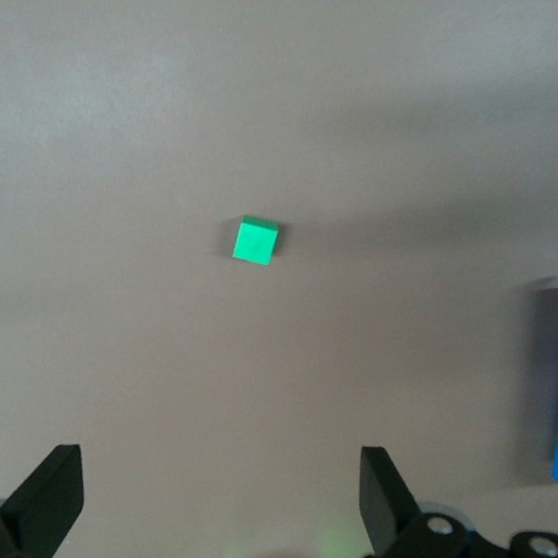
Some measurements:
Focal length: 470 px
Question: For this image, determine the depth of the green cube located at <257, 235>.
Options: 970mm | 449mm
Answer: 449mm

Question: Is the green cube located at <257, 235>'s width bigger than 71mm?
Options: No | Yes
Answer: No

